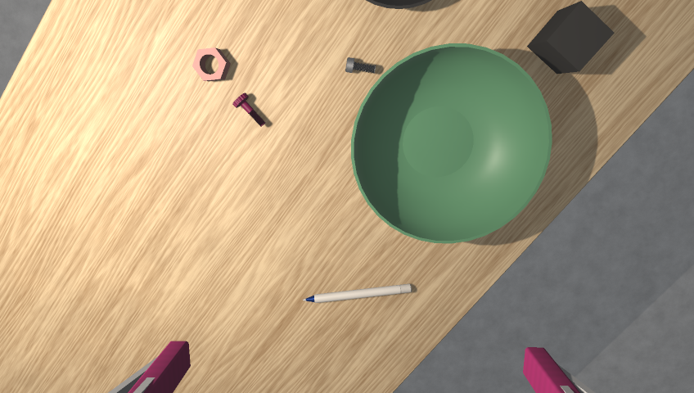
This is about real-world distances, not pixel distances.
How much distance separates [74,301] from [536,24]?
64.5cm

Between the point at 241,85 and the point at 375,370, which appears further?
the point at 375,370

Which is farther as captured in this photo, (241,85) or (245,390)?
(245,390)

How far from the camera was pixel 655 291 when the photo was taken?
1458mm

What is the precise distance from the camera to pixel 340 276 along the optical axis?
504mm

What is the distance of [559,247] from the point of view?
56.00 inches

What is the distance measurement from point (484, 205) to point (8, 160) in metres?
0.555

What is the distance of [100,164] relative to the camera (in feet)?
1.555

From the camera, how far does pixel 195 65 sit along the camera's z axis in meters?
0.429

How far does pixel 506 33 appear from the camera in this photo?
0.433 meters

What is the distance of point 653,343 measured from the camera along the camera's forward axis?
1.509 m

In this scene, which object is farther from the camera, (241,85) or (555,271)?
(555,271)

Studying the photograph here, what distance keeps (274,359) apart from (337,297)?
130 millimetres

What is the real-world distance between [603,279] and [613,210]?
0.258 metres

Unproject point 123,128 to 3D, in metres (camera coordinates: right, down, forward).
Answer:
(-0.257, -0.078, 0.463)

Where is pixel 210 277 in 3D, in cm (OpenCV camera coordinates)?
(-17.2, 10.3, 50.7)

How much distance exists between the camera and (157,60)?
1.459ft
